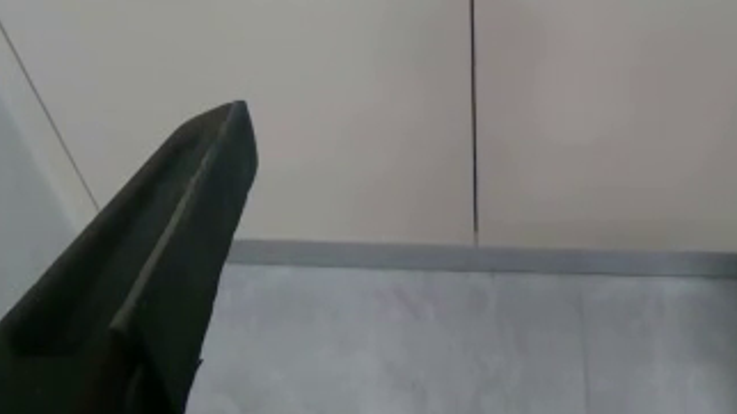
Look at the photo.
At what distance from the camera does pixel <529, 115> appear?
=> 59.6 cm, roughly.
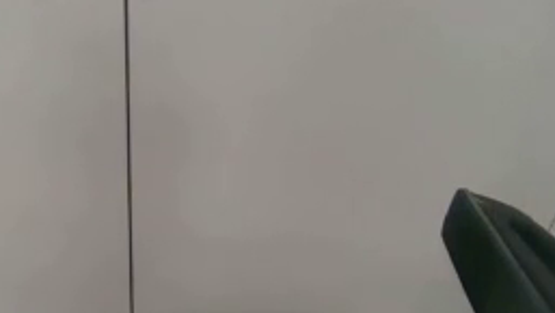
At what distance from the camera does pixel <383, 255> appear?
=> 66.2 cm, roughly.
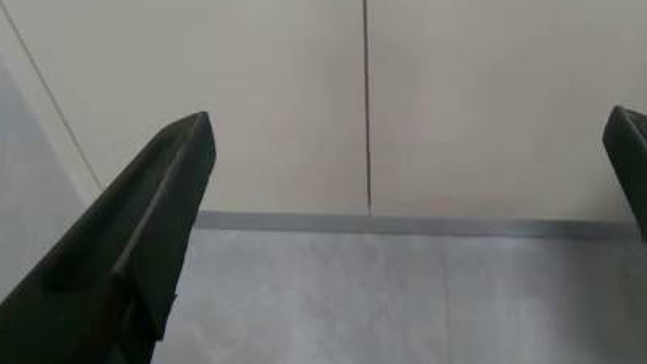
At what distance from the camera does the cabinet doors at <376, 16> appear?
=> 50.7 cm, roughly.
